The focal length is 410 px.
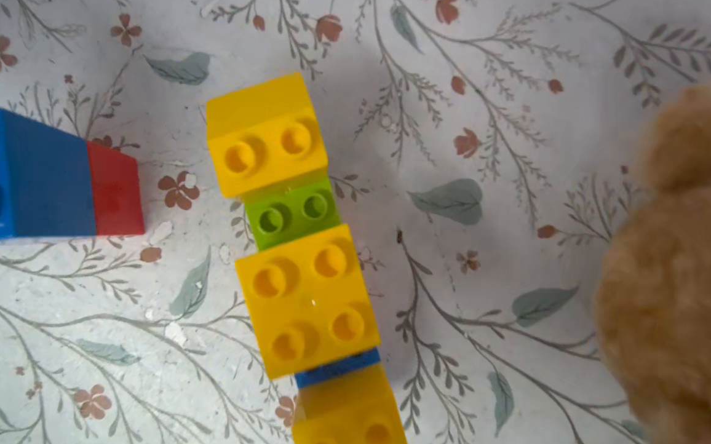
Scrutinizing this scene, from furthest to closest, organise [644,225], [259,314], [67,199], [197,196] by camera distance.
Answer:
[197,196] → [644,225] → [67,199] → [259,314]

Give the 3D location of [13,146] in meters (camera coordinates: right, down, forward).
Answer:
(-0.091, -0.018, 0.107)

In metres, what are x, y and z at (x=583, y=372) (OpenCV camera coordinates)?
(0.106, 0.066, 0.194)

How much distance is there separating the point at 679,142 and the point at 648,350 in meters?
0.066

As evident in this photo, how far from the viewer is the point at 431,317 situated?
18.9 cm

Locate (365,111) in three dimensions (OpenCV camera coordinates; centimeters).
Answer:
(0.4, -4.6, 18.8)

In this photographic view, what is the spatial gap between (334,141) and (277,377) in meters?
0.108

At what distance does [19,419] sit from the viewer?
0.570 ft

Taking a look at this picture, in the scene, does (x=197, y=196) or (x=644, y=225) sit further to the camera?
(x=197, y=196)

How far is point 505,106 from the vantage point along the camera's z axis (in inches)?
7.61

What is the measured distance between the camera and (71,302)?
0.177 metres

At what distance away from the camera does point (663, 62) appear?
0.200 m

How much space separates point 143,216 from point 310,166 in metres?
0.103

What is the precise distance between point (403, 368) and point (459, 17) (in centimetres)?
15.0

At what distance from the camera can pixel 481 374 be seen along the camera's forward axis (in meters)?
0.190

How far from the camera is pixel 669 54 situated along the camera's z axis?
200 mm

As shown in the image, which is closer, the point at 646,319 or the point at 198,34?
the point at 646,319

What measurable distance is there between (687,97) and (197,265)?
0.197m

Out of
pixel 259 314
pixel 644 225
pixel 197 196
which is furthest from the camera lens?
pixel 197 196

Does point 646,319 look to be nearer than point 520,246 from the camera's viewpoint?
Yes

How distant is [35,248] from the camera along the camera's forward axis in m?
0.176

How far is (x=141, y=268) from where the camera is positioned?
0.180 m

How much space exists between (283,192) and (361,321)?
44 mm
